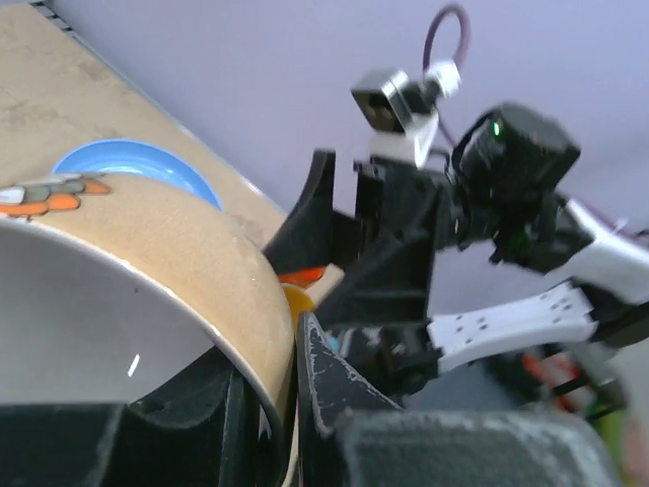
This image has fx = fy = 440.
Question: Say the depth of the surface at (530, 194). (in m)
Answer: 0.345

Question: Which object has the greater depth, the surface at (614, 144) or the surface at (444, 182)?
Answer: surface at (614, 144)

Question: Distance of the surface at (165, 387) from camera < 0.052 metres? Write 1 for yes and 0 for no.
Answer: 0

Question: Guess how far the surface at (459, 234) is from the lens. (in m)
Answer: 0.362

